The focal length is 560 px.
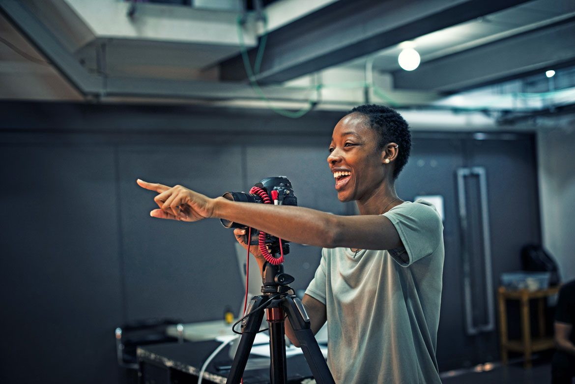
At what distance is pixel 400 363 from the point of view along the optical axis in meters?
1.37

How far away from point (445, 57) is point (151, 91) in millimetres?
2408

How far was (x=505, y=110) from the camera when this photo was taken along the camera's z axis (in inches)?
223

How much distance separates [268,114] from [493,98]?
2.12 metres

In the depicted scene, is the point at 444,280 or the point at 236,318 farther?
the point at 444,280

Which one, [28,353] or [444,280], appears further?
[444,280]

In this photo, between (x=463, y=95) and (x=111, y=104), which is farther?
(x=463, y=95)

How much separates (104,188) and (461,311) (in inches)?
147

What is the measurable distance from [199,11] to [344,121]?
2456mm

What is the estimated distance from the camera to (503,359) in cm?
589

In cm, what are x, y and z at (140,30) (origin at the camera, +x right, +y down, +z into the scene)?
(-92, -101, 353)

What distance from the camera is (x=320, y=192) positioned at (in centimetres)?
518

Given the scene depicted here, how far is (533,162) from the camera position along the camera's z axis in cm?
644

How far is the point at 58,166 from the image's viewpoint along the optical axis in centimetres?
422

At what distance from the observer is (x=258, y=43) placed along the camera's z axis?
4.02 metres

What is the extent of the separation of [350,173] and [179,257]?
3340mm

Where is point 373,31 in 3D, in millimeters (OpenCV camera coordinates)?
(478, -894, 3129)

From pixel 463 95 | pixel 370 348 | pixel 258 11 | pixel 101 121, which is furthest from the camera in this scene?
pixel 463 95

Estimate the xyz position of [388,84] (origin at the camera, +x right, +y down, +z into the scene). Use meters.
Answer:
(0.99, -1.06, 5.54)

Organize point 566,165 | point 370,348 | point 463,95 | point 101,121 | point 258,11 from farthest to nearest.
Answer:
point 566,165, point 463,95, point 101,121, point 258,11, point 370,348

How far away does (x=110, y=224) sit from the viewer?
14.3 ft

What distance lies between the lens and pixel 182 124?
4586 mm

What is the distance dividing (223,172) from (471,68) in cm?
221
